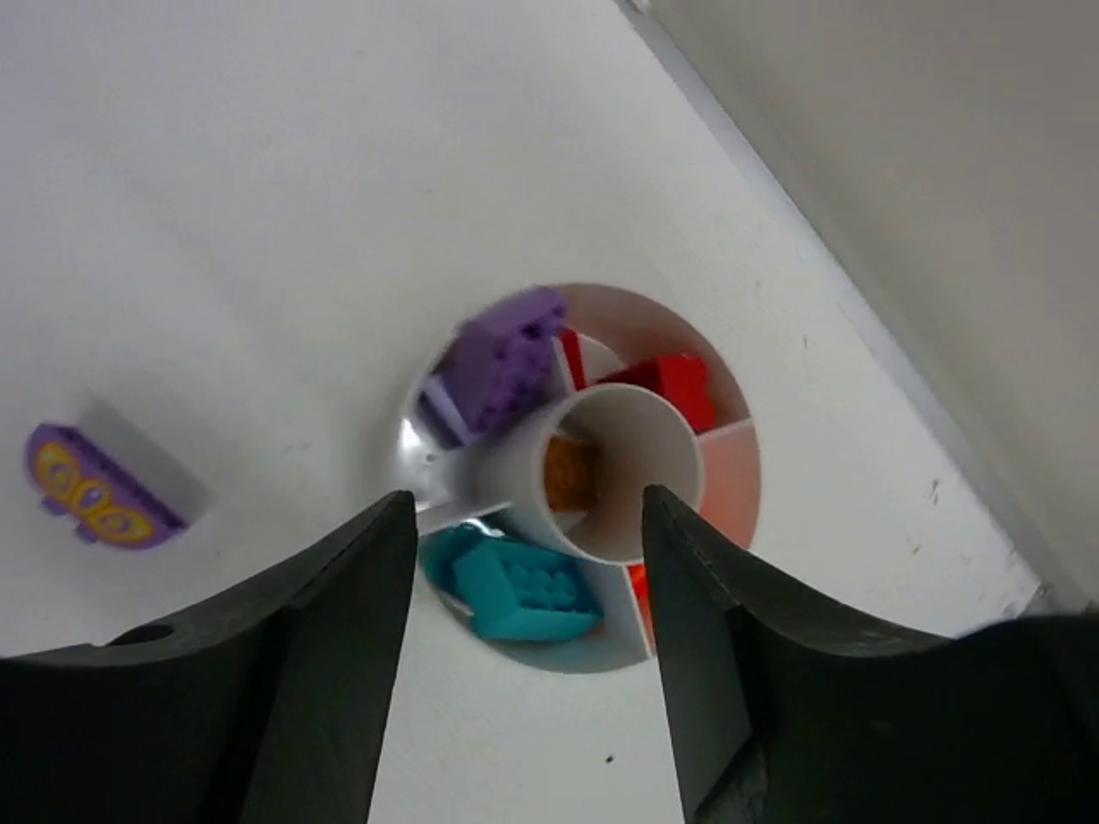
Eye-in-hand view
Is the purple lego at (81,481) slimmer than 1 cm? (Y/N)
N
To get to the purple lego at (81,481), must the red lego at (673,376) move right or left in the picture?
left
